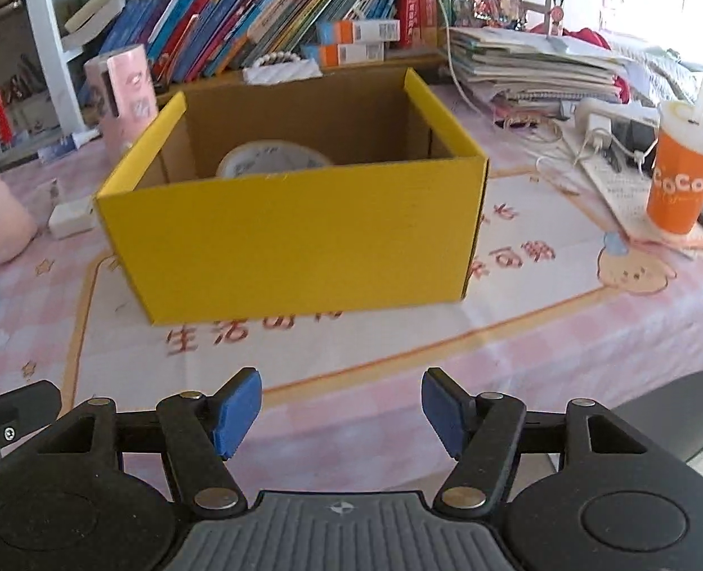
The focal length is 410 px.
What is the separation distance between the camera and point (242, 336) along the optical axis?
11.53 inches

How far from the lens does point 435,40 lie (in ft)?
2.510

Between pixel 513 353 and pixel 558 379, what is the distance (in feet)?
0.183

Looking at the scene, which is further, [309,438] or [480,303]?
[480,303]

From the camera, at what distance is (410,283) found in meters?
0.293

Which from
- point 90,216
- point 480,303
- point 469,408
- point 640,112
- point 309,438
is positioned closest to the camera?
point 469,408

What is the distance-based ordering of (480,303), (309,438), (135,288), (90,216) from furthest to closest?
(90,216) > (480,303) > (135,288) > (309,438)

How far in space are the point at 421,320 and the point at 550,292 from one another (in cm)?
11.4

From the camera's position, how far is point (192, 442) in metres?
0.073

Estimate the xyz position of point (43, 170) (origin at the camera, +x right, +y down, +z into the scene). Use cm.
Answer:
(-51.0, -18.9, 54.3)

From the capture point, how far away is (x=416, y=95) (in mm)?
357

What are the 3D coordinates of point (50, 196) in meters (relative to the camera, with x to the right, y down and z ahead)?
(-0.353, -0.103, 0.394)

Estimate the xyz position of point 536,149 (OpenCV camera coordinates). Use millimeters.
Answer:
(247, -179, 501)

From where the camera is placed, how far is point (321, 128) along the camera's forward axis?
0.418 meters

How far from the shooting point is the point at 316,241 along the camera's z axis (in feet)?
0.846

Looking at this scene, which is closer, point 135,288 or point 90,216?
point 135,288

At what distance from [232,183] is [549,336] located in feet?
0.786

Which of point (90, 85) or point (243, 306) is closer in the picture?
point (243, 306)

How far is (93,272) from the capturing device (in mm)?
350

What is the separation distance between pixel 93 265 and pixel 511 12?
864mm

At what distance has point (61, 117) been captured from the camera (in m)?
0.565

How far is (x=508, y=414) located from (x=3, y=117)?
0.852 meters

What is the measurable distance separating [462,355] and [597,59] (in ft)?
1.833
